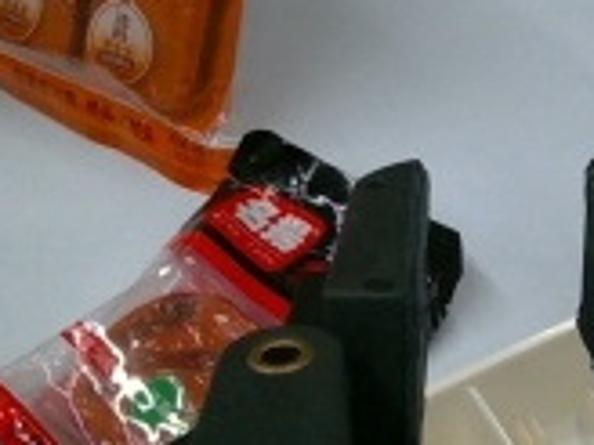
Camera-to-pixel 172,385 range? Use a full sentence. Measured from the camera, pixel 172,385 is 10.5 inches away.
Quick one: pixel 588,34 nearer the lens than pixel 316,204? nope
Range to pixel 508,399? Use a full sentence. Pixel 508,399 sits 8.6 inches from the camera.
Which is at a greater distance from the camera, pixel 139,193 or pixel 421,9? Use a full sentence. Between pixel 139,193 and pixel 421,9, the object deeper in the scene is pixel 421,9.
I'd like the distance from the camera to pixel 287,392. Use a full sentence. Looking through the camera, pixel 287,392 is about 2.6 inches away.
How distant is pixel 588,34 from pixel 287,392? Use a full sentence. Going straight from pixel 287,392 to pixel 588,34 covers 14.7 inches.
